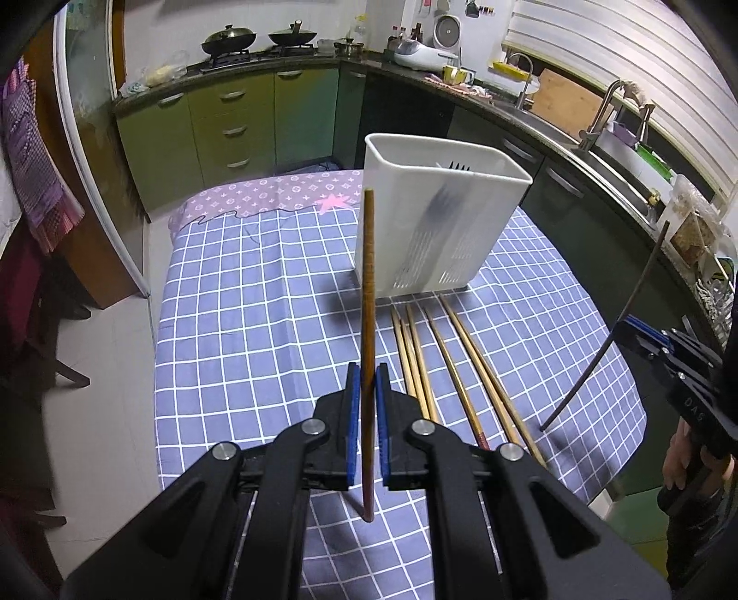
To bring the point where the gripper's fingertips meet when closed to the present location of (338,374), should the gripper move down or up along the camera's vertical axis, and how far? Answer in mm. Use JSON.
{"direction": "down", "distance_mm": 29}

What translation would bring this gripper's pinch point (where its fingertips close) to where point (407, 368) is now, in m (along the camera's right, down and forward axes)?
(0.038, 0.025, 0.124)

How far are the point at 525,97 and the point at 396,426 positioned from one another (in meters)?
1.45

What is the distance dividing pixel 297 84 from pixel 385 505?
1.72 m

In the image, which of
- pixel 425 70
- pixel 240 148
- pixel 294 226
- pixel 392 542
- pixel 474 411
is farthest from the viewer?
pixel 240 148

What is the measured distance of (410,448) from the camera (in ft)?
0.24

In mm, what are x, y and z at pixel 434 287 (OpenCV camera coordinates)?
(75, -16, 306)

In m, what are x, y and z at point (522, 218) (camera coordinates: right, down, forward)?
(0.285, -0.154, 0.445)

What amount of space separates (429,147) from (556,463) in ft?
1.09

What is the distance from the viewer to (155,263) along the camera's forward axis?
1.14 meters

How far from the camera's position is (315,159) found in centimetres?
168.0

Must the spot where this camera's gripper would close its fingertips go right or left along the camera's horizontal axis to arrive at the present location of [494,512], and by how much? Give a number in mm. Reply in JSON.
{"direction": "right", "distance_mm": 33}

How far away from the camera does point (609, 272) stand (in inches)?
23.61

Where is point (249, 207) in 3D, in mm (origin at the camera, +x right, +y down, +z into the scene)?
(-167, -137, 367)

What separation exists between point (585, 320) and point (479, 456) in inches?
15.24

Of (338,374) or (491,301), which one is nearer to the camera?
(338,374)

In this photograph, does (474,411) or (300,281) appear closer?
(474,411)

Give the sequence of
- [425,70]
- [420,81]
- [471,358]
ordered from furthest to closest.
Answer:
[425,70]
[420,81]
[471,358]

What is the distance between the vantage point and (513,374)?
0.868 ft

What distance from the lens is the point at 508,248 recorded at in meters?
0.39

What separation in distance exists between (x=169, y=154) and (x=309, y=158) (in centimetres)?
89.2

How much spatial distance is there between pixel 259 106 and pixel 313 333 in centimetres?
150.5

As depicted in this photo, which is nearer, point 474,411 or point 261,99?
point 474,411

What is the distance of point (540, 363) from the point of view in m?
0.28

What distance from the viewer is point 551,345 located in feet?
0.96

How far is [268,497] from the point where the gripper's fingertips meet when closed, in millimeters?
84

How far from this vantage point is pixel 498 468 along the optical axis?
59 mm
